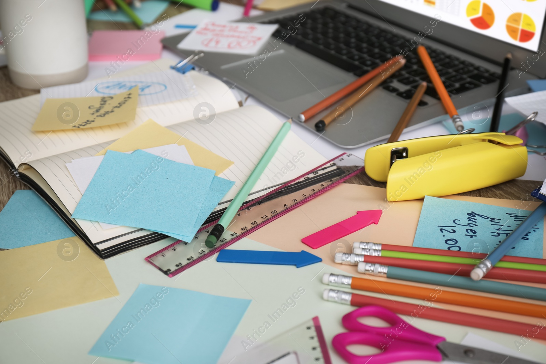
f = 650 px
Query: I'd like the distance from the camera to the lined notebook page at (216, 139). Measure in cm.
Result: ~46.8 cm.
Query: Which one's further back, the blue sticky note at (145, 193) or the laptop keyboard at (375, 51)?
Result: The laptop keyboard.
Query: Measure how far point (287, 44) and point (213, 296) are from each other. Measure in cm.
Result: ~33.5 cm.
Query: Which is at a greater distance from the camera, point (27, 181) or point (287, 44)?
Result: Point (287, 44).
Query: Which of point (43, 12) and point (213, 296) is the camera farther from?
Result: Point (43, 12).
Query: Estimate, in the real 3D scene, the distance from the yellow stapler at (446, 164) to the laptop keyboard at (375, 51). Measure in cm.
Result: ~22.1 cm.
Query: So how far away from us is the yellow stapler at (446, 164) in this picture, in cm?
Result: ~41.4 cm.
